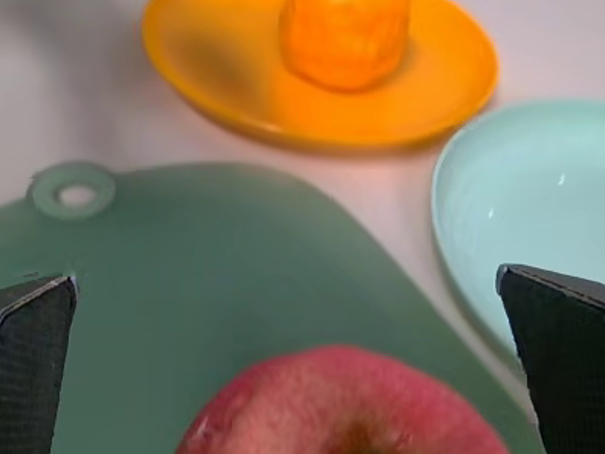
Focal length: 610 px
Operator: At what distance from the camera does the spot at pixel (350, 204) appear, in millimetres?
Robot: about 267 millimetres
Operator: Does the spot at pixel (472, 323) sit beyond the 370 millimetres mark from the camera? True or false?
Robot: false
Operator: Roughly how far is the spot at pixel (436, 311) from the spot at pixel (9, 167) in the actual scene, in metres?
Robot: about 0.187 metres
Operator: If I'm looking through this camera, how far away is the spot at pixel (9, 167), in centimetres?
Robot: about 25.2 centimetres
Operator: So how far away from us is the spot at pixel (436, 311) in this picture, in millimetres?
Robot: about 231 millimetres
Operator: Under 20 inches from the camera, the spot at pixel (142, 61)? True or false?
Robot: true
